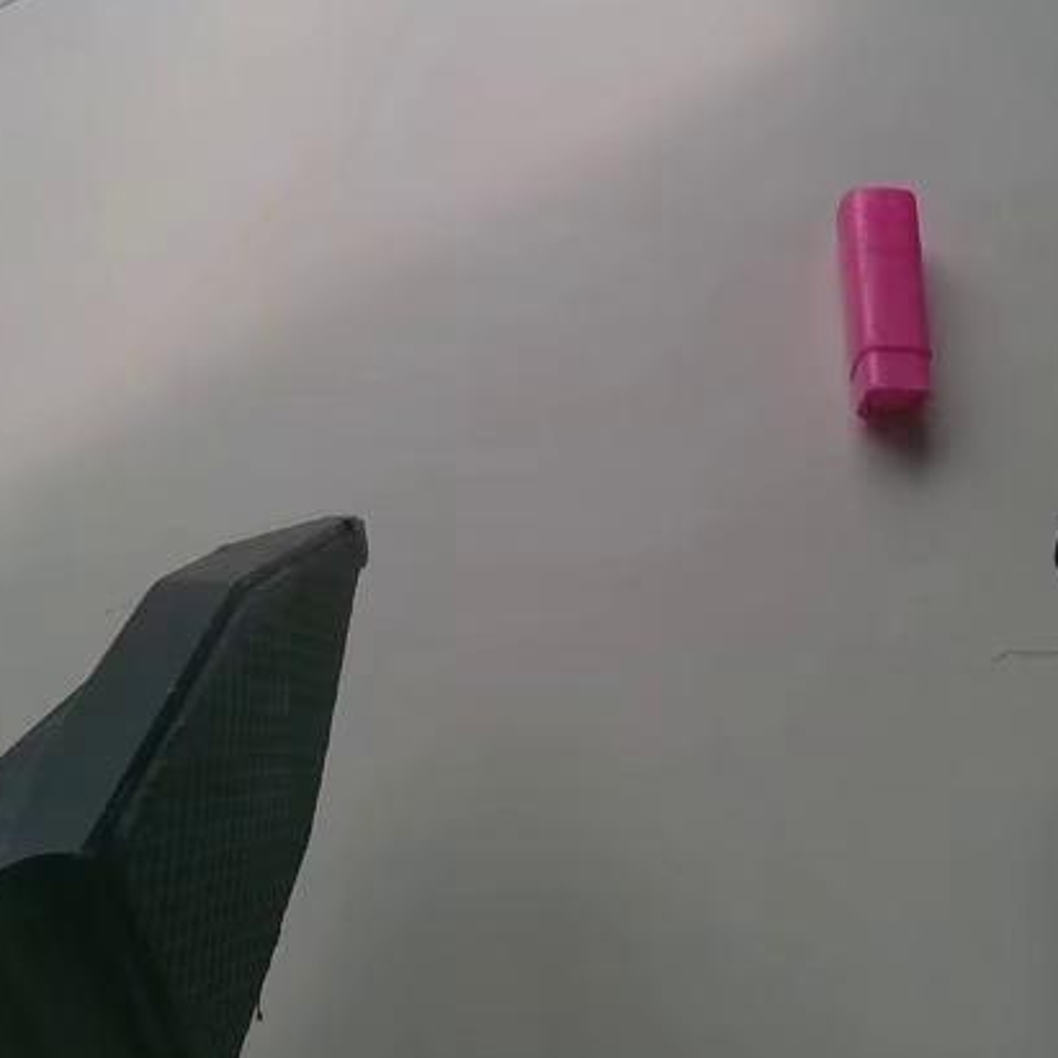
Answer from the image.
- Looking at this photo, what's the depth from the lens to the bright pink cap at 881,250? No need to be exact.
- About 5 in.
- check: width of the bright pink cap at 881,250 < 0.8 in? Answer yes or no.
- Yes.
